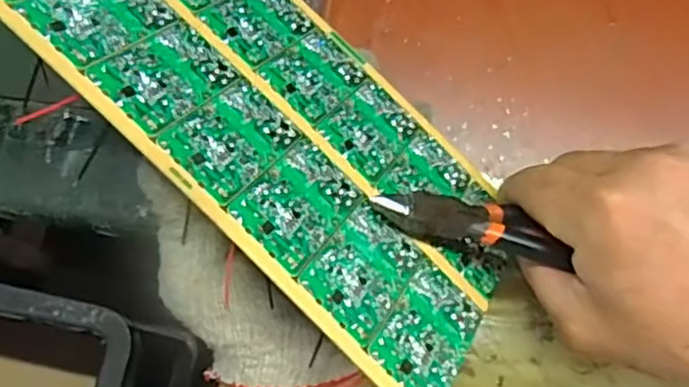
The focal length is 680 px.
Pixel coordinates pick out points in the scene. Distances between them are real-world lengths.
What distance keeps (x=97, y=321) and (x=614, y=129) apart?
34.8 cm

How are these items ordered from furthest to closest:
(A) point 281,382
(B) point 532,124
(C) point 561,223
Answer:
1. (B) point 532,124
2. (A) point 281,382
3. (C) point 561,223

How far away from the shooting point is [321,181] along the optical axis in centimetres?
29.6

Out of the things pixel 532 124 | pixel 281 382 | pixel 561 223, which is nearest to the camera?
pixel 561 223

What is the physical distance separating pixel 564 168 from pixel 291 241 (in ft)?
0.407

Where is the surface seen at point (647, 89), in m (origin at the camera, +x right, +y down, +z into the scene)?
(0.188, -0.065, 0.424)

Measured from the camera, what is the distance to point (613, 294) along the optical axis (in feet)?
0.876

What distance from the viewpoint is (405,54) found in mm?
421

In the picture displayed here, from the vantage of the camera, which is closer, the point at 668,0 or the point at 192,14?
the point at 192,14

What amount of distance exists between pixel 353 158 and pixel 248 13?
0.302 feet

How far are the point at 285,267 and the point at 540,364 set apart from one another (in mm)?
168

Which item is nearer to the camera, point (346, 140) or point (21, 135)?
point (346, 140)

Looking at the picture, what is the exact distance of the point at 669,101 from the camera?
42.4 centimetres

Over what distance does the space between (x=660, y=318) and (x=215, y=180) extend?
0.585ft

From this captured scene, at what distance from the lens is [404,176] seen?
33.0 centimetres

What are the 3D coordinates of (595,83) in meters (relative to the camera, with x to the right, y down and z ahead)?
(0.154, -0.068, 0.420)

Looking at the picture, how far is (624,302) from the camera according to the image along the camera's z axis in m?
0.266

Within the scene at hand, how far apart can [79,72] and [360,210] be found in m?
0.130

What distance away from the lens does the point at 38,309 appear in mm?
442

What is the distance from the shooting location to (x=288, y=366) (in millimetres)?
306

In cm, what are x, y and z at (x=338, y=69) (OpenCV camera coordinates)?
(-0.3, -6.4, 34.8)

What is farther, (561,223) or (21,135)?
(21,135)

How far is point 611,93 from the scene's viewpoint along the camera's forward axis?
16.60 inches
